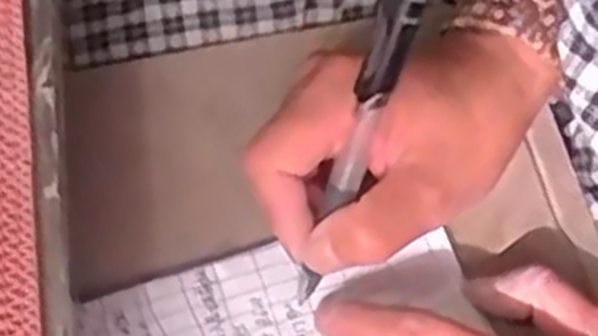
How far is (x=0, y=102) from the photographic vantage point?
36.2 centimetres

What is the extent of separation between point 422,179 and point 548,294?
0.068 m

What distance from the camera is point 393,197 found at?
1.169 feet

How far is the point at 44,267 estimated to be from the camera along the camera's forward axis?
33.5 cm

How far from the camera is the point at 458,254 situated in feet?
1.337

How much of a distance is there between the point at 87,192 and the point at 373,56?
14.9 centimetres

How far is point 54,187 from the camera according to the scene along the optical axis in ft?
1.157

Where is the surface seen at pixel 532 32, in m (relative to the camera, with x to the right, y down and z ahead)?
(0.088, -0.051, 0.389)

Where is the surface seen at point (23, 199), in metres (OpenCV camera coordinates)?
(-0.098, 0.011, 0.345)

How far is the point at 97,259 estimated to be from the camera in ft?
1.323

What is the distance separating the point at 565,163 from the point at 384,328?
0.398ft

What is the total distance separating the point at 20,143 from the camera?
354 mm

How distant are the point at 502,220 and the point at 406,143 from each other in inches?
3.13

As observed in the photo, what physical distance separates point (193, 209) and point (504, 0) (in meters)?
0.150

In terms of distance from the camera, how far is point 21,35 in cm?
37.5

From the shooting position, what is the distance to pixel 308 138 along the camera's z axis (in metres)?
0.356

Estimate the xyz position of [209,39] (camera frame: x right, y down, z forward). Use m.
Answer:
(-0.041, -0.059, 0.457)
